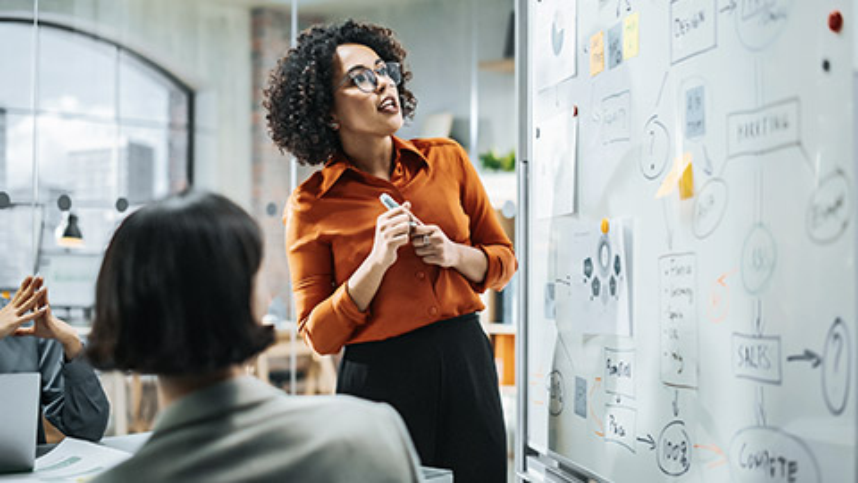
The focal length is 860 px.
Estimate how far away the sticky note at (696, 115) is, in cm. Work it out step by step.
Endpoints: (695, 87), (695, 137)
Actual span ≈ 8.4 cm
Span in the image = 137 − 87 = 50 px
Distance from the camera = focal length × actual span / span in the image = 860 × 8.4 / 50 = 144.5 cm
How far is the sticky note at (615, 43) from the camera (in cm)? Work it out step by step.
Endpoints: (615, 25), (614, 67)
Actual span ≈ 8.2 cm
Span in the image = √((615 − 614)² + (67 − 25)²) = 42 px
Distance from the camera = focal length × actual span / span in the image = 860 × 8.2 / 42 = 167.9 cm
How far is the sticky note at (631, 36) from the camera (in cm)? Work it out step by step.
Endpoints: (630, 13), (630, 58)
Actual span ≈ 8.5 cm
Span in the image = 58 − 13 = 45 px
Distance from the camera = focal length × actual span / span in the image = 860 × 8.5 / 45 = 162.4 cm
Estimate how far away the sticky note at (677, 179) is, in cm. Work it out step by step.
Endpoints: (685, 152), (685, 199)
Actual span ≈ 8.2 cm
Span in the image = 199 − 152 = 47 px
Distance from the camera = focal length × actual span / span in the image = 860 × 8.2 / 47 = 150.0 cm
